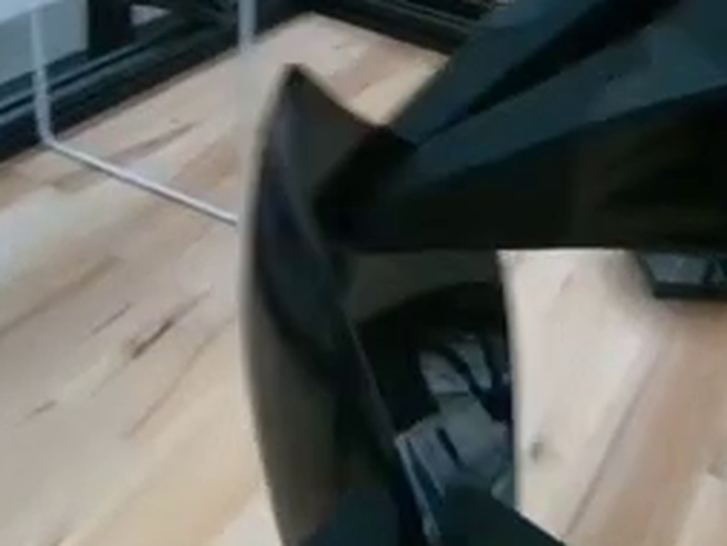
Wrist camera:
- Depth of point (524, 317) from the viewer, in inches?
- 16.5 in
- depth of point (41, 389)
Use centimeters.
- 34.5 cm
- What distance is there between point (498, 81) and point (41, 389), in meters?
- 0.261 m
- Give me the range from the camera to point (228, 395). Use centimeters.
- 35.4 cm
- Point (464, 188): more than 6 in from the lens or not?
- Nope
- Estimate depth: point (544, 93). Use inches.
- 5.2 in
